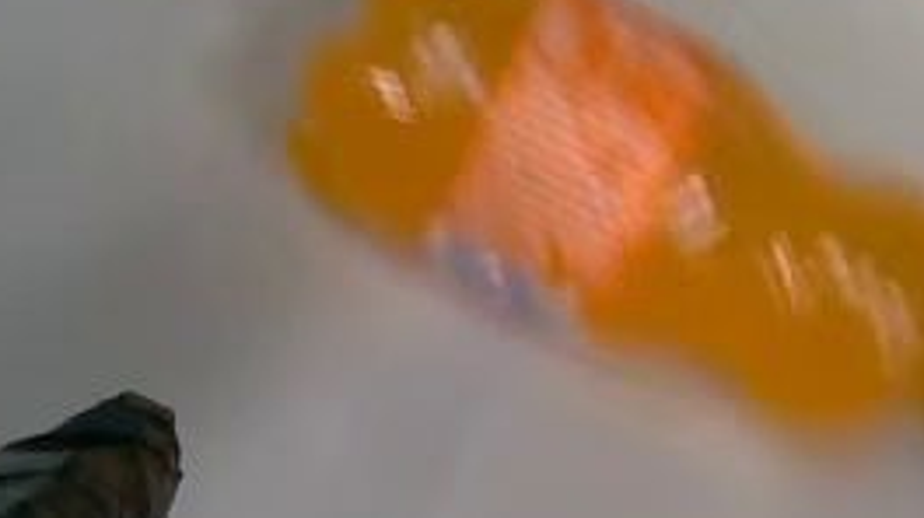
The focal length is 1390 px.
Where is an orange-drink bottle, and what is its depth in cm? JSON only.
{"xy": [505, 117], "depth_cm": 22.7}
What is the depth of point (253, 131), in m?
0.233
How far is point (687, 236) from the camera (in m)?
0.231
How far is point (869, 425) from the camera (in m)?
0.240
